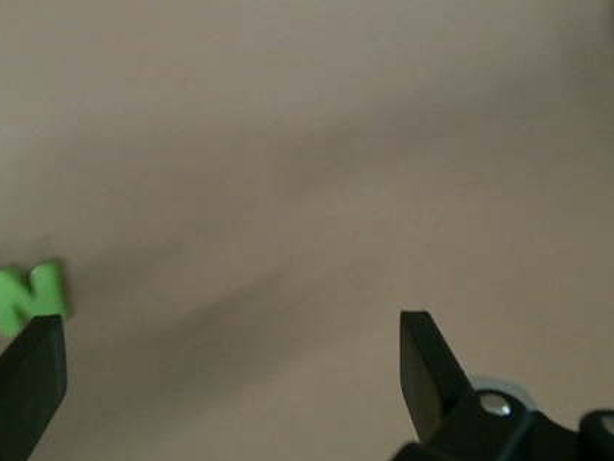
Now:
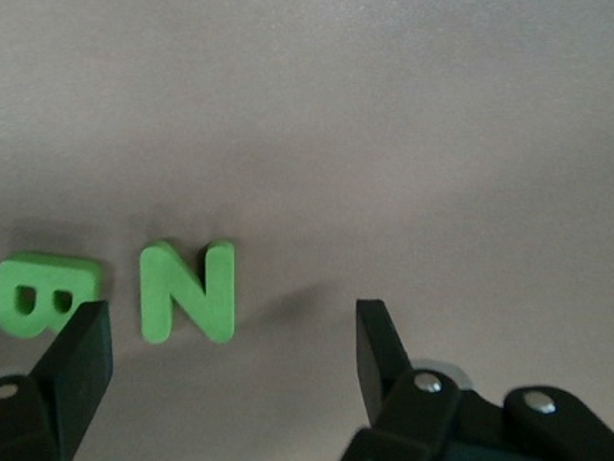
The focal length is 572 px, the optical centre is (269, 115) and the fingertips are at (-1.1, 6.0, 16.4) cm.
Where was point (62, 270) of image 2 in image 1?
out of view
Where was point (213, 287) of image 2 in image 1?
[42, 293]
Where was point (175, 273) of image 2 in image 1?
[13, 287]
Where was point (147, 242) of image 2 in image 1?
out of view
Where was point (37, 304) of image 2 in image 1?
out of view
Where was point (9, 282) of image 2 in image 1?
out of view
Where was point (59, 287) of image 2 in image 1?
out of view
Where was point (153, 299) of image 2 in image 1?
[1, 307]
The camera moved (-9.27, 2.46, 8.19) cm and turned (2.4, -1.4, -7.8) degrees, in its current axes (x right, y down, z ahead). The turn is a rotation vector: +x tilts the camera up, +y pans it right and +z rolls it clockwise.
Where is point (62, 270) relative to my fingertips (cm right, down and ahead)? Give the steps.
Match in image 1: out of view, so can't triangulate
Estimated depth ≈ 17.8 cm
Right of the camera = (x - centre x) × depth / focal length = (62 - 269) × 17.8 / 572 = -6.4 cm
Down from the camera = (y - centre y) × depth / focal length = (270 - 115) × 17.8 / 572 = 4.8 cm
Offset = (right, down, depth) - fingertips = (-6.4, 4.8, 17.8) - (-1.1, 6.0, 16.4) = (-5.3, -1.2, 1.4) cm
Between the fingers? no
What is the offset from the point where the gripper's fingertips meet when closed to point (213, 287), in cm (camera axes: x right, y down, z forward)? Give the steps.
Match in image 1: (42, 293)
Lens distortion: small
With the camera's turn undone = (42, 293) rotated by (-2.4, 1.4, 7.8) degrees = (32, 286)
Parallax in x = 32 - 213 = -181 px
Pixels from centre = 32 - 269 = -237 px
Depth = (focal length × move right - pixels from centre × move ahead) / parallax = (572 × (-9.27) - (-237) × 8.19) / (-181) = (-5302.44 - (-1941.03)) / (-181) = -3361.41 / (-181) = 18.6 cm
Right of the camera = (x - centre x) × depth / focal length = (213 - 269) × 18.6 / 572 = -1.8 cm
Down from the camera = (y - centre y) × depth / focal length = (287 - 115) × 18.6 / 572 = 5.6 cm
Offset = (right, down, depth) - fingertips = (-1.8, 5.6, 18.6) - (-1.1, 6.0, 16.4) = (-0.7, -0.4, 2.2) cm
Between the fingers? no
